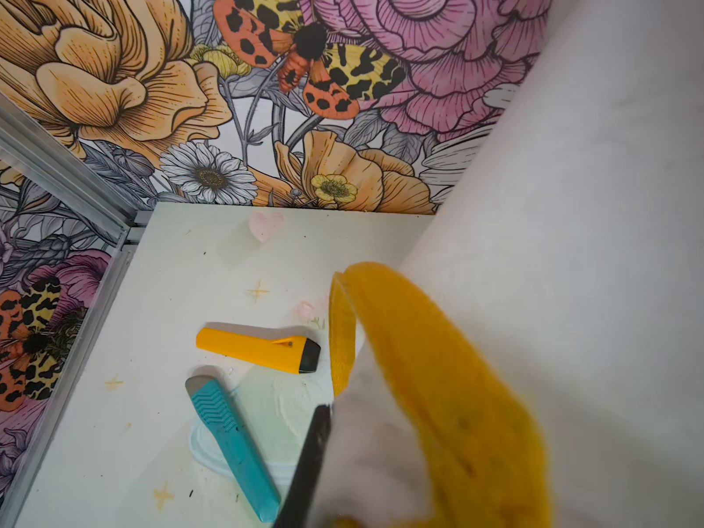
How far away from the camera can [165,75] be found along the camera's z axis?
0.844ft

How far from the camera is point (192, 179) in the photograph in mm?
385

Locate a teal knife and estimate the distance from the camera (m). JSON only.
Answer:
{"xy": [232, 448], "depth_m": 0.296}

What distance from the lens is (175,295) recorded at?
0.384 metres

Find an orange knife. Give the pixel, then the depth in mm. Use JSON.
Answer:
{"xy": [255, 350], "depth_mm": 333}

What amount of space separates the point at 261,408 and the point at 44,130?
0.397 meters

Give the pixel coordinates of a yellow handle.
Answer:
(448, 388)

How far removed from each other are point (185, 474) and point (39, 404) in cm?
23.7

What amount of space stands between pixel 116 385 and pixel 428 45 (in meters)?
0.463

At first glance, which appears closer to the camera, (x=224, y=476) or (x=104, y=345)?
(x=224, y=476)

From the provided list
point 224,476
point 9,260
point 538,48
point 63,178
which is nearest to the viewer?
point 538,48

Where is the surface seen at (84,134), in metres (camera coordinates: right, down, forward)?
(-0.315, -0.142, 0.327)

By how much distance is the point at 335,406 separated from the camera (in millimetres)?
91

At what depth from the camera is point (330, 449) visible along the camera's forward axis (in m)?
0.075

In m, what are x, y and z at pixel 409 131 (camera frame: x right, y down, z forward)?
(0.056, -0.124, 0.295)

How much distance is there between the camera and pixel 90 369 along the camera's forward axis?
0.352 m

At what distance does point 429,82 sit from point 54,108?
388 millimetres

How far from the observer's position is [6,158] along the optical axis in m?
0.312

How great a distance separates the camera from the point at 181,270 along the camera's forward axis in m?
0.395

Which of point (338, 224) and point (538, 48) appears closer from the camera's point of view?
point (538, 48)
